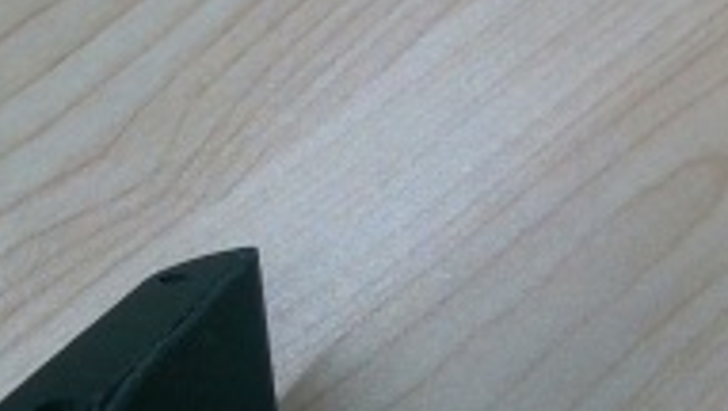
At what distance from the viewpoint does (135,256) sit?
0.121 metres

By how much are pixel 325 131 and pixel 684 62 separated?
5.6 centimetres

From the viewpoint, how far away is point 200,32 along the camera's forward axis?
0.466 ft

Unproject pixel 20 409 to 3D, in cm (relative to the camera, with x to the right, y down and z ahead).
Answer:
(-2.5, 1.6, 6.7)

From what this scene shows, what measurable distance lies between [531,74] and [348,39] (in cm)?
3.0

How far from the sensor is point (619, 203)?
11.2 cm

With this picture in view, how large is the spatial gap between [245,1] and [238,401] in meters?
0.078

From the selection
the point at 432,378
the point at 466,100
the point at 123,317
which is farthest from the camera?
the point at 466,100

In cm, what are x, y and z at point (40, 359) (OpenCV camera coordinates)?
(-4.1, 2.0, 11.5)

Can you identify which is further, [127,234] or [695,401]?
[127,234]

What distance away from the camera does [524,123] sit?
12.2 cm

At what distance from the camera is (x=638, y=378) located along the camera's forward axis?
0.324ft

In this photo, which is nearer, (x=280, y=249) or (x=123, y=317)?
(x=123, y=317)

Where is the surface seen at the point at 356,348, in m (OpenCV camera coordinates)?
(-0.001, 0.019, 0.108)

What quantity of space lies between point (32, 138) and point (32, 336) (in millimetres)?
33

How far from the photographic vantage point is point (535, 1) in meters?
0.135

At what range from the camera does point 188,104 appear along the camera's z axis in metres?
0.134

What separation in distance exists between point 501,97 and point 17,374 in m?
0.076

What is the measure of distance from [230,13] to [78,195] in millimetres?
38

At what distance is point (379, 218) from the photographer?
11.8 cm

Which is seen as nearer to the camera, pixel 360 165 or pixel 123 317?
pixel 123 317

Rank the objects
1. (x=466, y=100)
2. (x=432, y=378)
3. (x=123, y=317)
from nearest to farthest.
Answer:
(x=123, y=317) < (x=432, y=378) < (x=466, y=100)

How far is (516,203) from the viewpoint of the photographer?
115 millimetres
